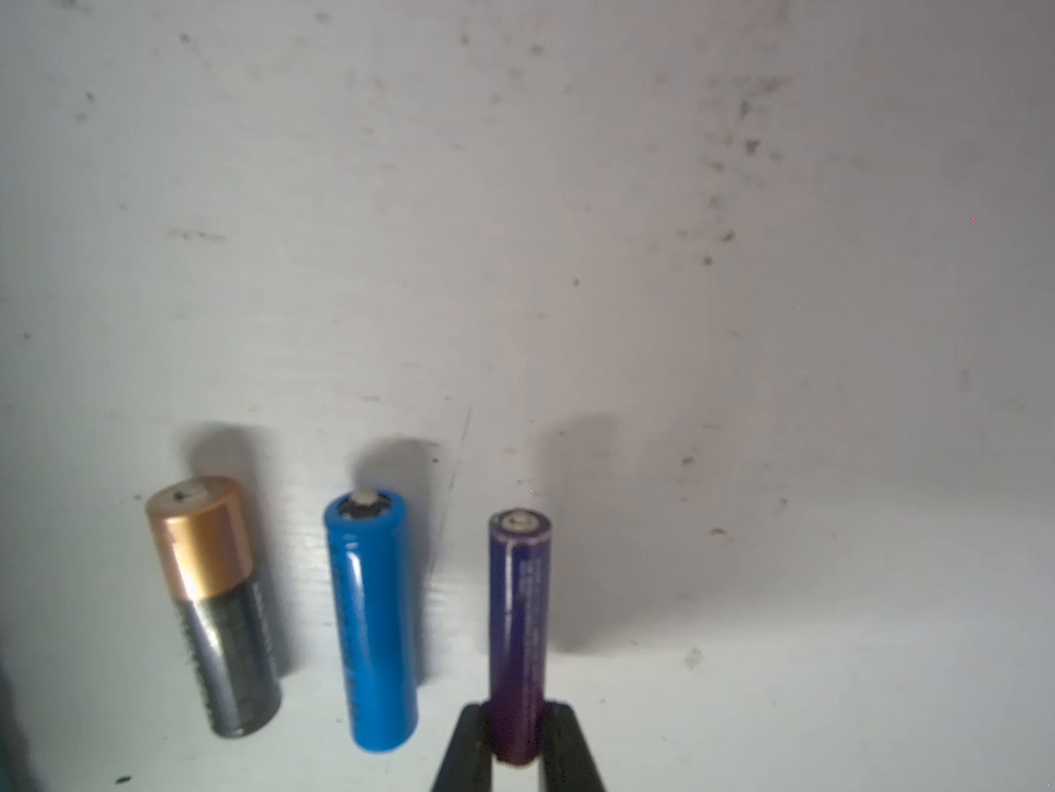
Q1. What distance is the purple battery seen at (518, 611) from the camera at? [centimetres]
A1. It's about 8.2 centimetres away.

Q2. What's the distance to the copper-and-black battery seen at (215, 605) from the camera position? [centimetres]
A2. It's about 8.8 centimetres away.

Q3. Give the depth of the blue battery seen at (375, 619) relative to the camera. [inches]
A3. I'd estimate 3.5 inches.

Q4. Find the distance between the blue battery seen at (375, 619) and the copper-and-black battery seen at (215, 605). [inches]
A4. About 1.1 inches, straight-line.

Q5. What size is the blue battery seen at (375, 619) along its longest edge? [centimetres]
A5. Best guess, 5.0 centimetres.

